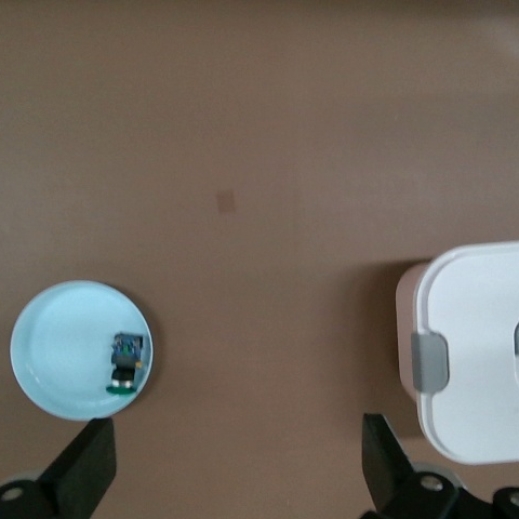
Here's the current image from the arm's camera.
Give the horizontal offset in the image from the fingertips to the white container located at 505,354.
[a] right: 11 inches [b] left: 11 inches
a

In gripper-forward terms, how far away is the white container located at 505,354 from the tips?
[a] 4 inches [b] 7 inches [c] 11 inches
c

